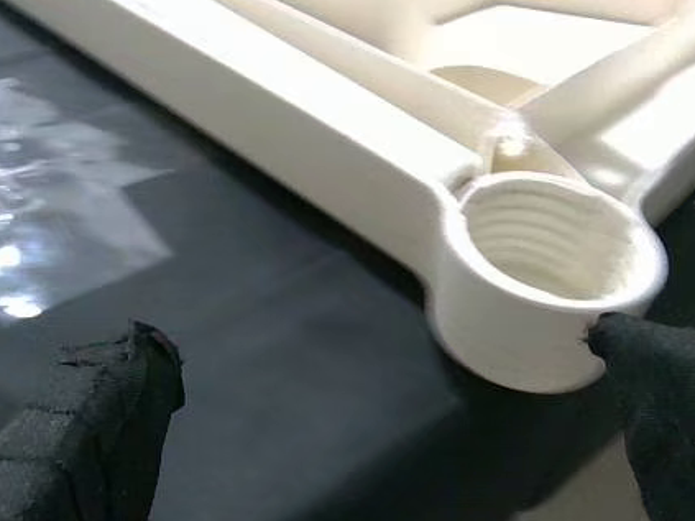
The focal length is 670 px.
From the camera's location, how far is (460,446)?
182 mm

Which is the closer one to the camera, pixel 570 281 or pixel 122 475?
pixel 122 475

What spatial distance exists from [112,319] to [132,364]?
0.114m

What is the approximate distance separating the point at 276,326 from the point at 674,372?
123 mm

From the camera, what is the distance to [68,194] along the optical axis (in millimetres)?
236

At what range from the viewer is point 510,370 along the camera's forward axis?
0.175 meters

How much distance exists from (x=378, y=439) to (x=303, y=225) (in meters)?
0.089

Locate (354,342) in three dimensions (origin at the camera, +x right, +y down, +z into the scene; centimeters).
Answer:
(0.2, 2.3, 18.9)

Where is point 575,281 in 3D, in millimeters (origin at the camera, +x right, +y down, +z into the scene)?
(63, 6, 185)

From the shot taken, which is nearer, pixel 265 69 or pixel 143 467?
pixel 143 467

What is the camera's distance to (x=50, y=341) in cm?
18.4

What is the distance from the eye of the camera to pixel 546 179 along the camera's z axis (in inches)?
7.20

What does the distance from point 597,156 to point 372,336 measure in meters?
0.114

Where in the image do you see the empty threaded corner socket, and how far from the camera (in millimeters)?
(546, 263), 190 millimeters

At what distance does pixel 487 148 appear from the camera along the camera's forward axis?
0.693ft

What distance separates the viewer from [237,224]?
0.228 m

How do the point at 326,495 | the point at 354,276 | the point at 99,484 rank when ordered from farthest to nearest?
1. the point at 354,276
2. the point at 326,495
3. the point at 99,484

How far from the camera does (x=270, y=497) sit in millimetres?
151
